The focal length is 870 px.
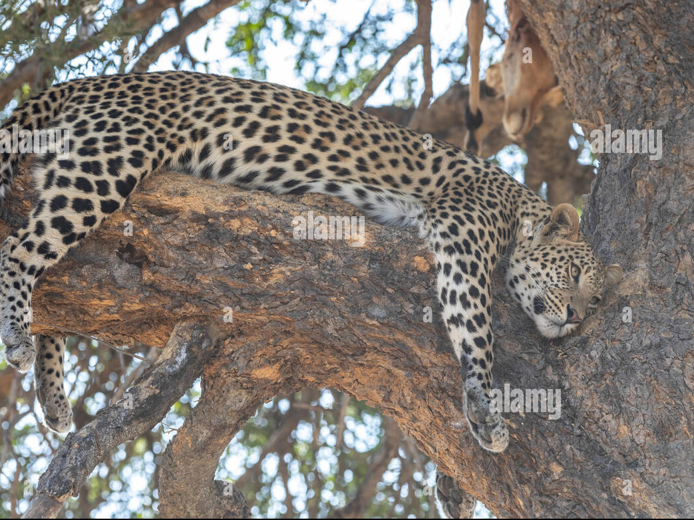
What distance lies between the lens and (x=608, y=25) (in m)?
5.95

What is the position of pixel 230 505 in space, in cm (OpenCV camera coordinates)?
(-72, 152, 539)

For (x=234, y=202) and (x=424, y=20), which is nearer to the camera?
(x=234, y=202)

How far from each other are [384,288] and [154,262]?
1276 millimetres

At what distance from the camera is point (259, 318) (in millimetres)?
4897

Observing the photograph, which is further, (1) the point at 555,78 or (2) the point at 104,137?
(1) the point at 555,78

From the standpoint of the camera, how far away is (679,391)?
14.6 feet

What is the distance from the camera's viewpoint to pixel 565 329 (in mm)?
4992

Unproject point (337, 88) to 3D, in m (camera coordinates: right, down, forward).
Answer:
(-0.11, -1.95, 9.89)

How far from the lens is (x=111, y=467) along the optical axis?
852cm

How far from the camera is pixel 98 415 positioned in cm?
441

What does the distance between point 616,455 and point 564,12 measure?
3.24m

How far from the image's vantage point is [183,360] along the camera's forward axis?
476 cm

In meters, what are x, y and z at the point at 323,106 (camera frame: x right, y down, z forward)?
(-0.16, -1.05, 5.96)

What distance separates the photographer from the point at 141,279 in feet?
15.7

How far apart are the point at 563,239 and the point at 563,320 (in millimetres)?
914

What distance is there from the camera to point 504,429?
4.61 metres

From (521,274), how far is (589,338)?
0.97 m

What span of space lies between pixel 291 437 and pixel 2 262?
489 cm

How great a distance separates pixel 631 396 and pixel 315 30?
20.8ft
